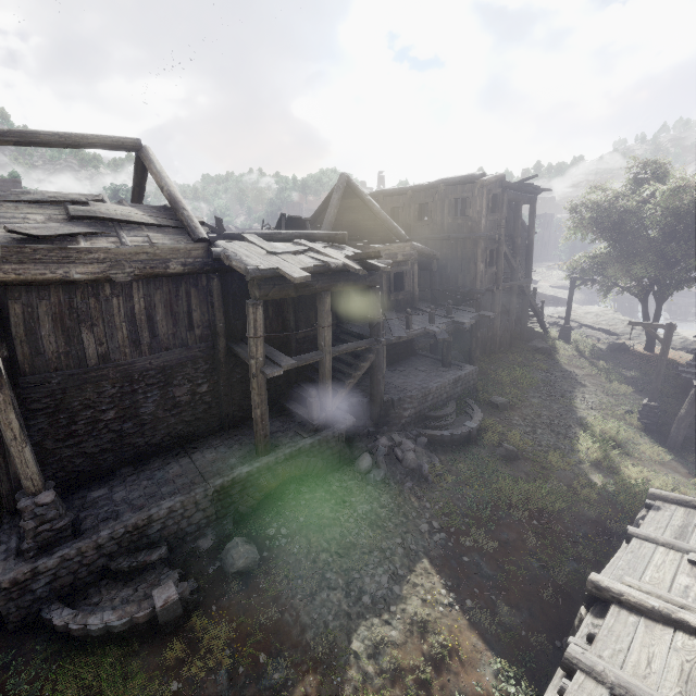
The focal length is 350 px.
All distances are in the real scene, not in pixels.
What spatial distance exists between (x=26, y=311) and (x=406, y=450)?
36.0ft

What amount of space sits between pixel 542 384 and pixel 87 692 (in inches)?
778

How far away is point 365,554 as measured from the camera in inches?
352

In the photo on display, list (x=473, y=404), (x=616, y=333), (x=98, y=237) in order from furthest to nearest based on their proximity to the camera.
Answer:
(x=616, y=333)
(x=473, y=404)
(x=98, y=237)

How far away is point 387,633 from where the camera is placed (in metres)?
7.42

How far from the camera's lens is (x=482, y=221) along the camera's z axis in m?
18.0

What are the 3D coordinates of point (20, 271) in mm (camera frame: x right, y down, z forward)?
(-7000, -1637, 7430)

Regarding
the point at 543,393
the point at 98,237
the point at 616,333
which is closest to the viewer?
the point at 98,237

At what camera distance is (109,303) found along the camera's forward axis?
8.66m

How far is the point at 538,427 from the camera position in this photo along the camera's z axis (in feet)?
48.4

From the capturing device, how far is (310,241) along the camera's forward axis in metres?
12.7

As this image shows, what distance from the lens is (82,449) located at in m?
8.93

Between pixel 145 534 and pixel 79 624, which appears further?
pixel 145 534

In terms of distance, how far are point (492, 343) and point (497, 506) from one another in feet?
39.8

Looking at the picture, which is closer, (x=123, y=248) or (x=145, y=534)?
(x=145, y=534)

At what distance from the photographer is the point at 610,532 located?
33.9 ft

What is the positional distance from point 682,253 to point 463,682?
26976 mm

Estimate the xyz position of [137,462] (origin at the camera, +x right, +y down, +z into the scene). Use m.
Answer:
(-6.02, 3.28, 9.95)

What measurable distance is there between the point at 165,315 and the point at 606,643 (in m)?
11.6

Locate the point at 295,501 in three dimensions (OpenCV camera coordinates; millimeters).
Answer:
(-1533, 4474, 10117)

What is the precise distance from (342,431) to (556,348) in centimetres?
1959

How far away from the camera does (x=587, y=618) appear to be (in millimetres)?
6555

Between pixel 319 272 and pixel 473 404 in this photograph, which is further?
pixel 473 404
